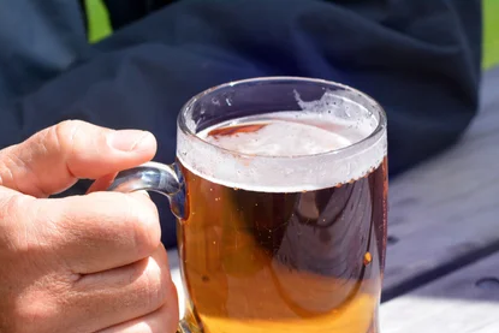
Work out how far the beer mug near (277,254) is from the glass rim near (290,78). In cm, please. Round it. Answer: Approximately 10 cm
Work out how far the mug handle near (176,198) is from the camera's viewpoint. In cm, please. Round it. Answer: Approximately 70 cm
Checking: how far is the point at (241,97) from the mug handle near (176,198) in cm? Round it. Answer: Approximately 6 cm
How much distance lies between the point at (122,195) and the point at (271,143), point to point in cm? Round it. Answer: Approximately 7 cm
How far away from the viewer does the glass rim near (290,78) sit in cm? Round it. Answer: Approximately 73 cm
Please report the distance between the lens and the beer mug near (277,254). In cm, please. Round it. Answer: Approximately 67 cm
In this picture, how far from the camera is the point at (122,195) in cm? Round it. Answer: Approximately 68 cm
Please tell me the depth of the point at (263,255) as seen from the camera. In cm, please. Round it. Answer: Approximately 67 cm
